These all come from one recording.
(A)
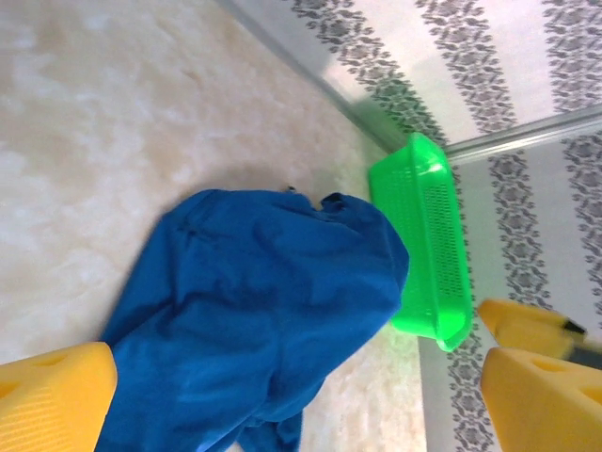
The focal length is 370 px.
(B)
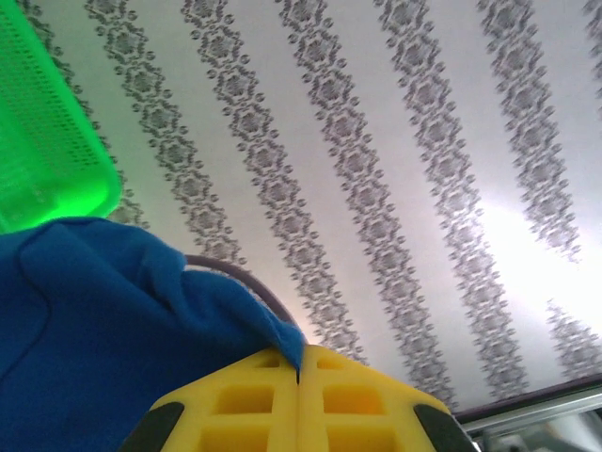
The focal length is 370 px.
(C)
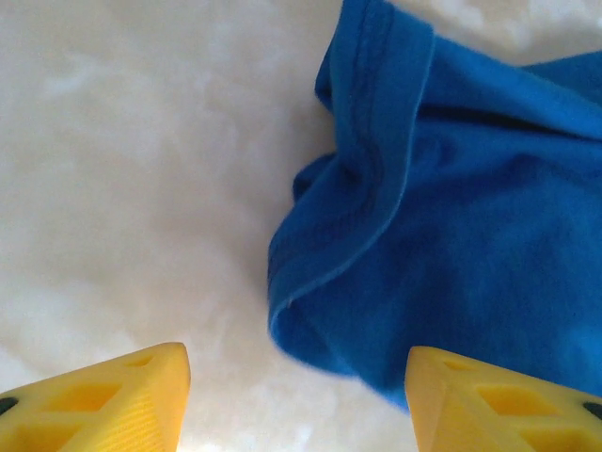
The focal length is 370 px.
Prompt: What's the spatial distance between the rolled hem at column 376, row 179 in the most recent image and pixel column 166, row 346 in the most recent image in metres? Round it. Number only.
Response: 0.07

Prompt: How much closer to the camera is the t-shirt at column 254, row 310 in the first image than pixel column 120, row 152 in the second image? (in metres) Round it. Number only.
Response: 0.29

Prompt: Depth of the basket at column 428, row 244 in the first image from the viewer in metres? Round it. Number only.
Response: 0.58

